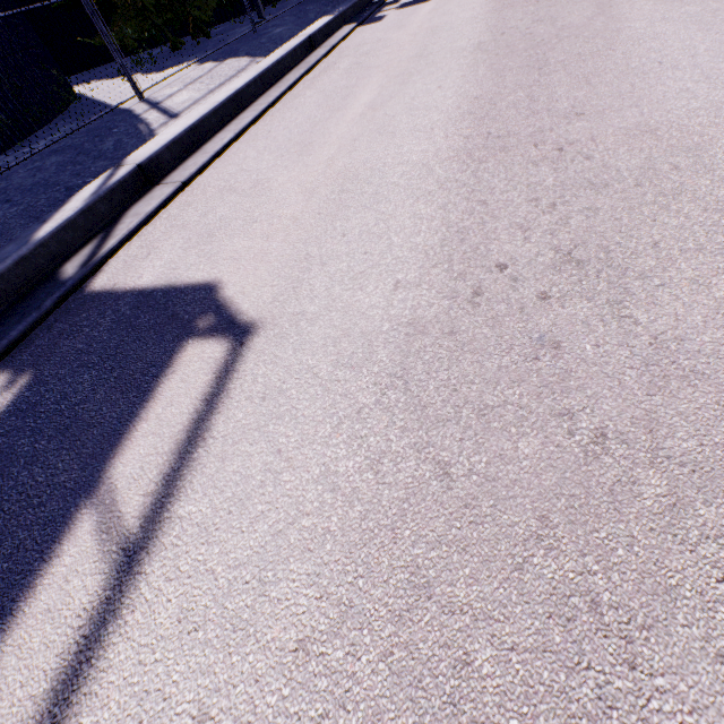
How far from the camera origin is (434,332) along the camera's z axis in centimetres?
165

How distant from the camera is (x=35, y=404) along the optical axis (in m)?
1.97

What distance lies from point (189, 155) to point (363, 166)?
235cm

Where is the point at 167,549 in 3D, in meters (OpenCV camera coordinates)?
(-0.69, 0.66, 1.28)

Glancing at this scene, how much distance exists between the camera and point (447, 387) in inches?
56.8

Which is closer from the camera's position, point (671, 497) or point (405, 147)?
point (671, 497)

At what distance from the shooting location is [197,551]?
1249mm

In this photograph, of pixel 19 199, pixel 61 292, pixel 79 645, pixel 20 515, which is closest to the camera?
pixel 79 645

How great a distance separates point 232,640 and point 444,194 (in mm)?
2534

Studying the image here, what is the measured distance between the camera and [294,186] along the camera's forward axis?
3049mm

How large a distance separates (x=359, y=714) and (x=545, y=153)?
9.95 feet

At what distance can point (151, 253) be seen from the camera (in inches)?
112

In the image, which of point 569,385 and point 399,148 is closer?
point 569,385

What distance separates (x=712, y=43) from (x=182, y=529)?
5.07 m

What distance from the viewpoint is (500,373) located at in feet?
4.68

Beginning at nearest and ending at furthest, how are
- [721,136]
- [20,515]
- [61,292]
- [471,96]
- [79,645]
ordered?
[79,645] < [20,515] < [721,136] < [61,292] < [471,96]

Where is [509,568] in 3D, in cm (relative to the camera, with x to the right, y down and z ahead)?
(41, 58, 102)

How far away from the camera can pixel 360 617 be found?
1.02 metres

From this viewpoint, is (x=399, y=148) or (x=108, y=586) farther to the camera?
(x=399, y=148)

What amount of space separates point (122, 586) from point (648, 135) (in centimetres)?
360

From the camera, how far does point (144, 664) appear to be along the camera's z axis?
1.07 metres

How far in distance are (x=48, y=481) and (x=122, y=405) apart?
1.38ft

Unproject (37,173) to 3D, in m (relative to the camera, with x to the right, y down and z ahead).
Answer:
(-4.58, -2.66, 5.11)
